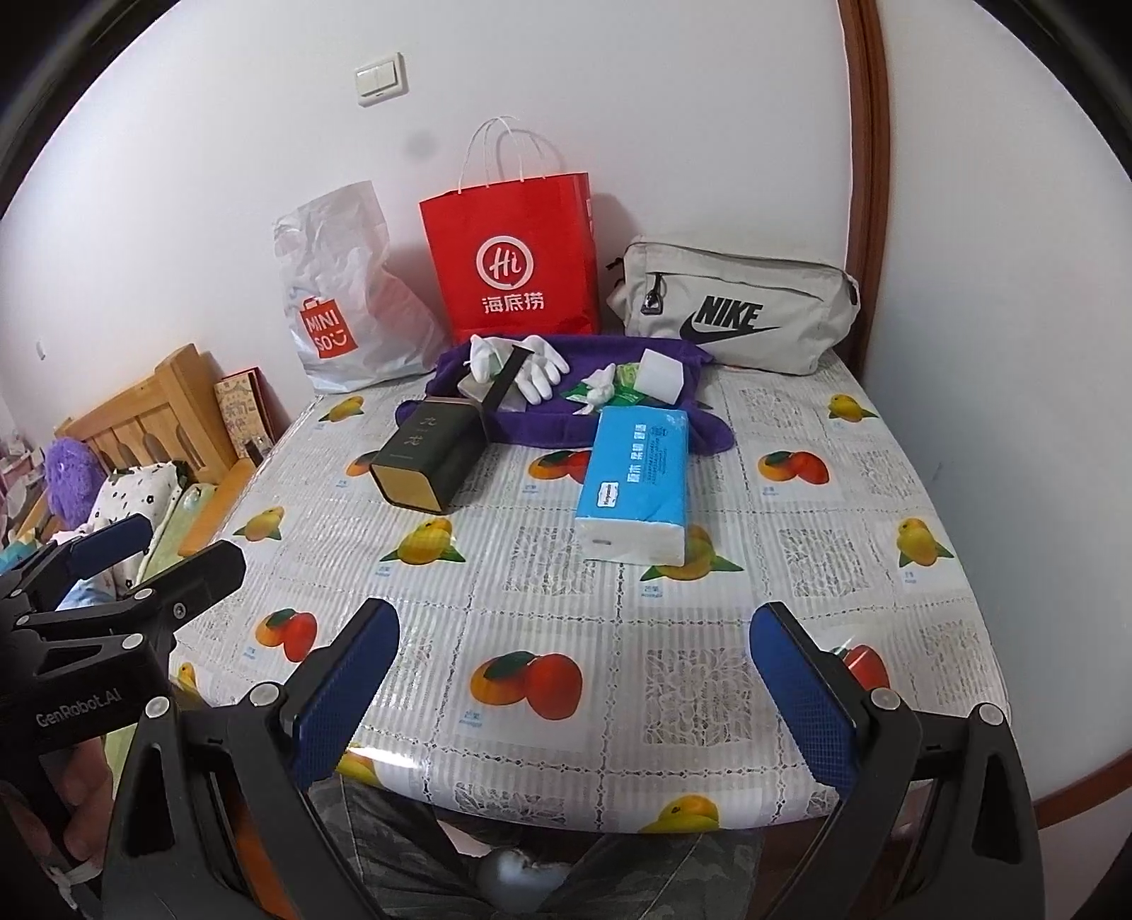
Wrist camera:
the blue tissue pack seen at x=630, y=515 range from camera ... 33.4 cm
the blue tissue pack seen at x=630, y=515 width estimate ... 8.5 cm
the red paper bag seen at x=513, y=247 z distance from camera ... 54.6 cm
